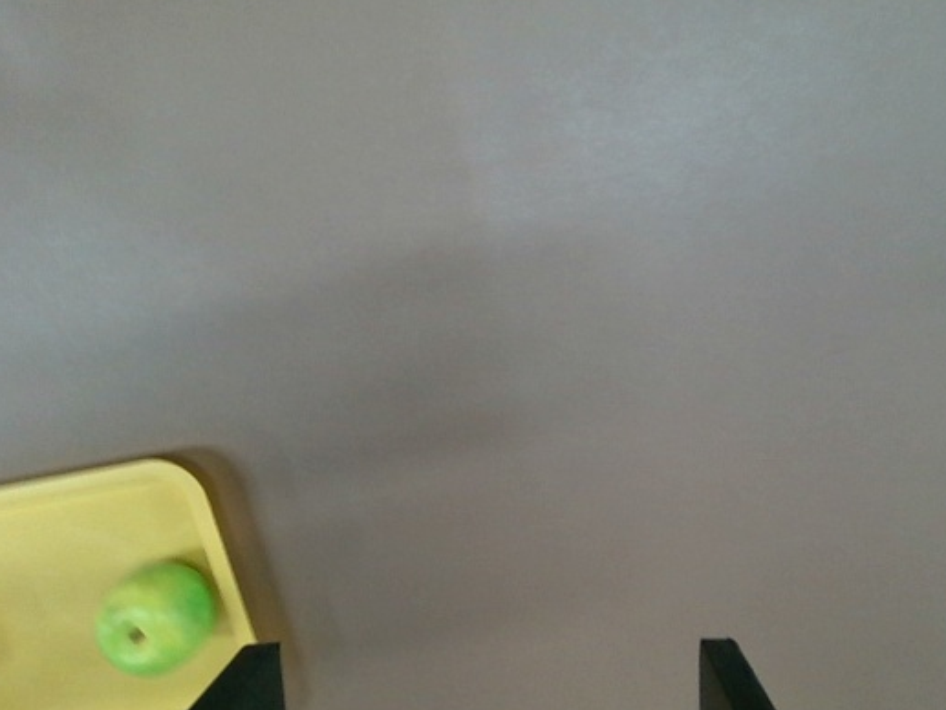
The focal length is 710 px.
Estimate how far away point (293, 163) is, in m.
0.501
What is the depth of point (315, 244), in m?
0.516
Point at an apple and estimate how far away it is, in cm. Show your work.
Position in the image: (158, 617)
Edges: (125, 578), (186, 659)
Size in pixels = sqrt((186 - 125)^2 + (659 - 578)^2) = 101 px
Actual size ≈ 7.6 cm
Depth = focal length * actual size / size in pixels = 710 * 7.6 / 101 = 53.4 cm
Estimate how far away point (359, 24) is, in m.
0.476
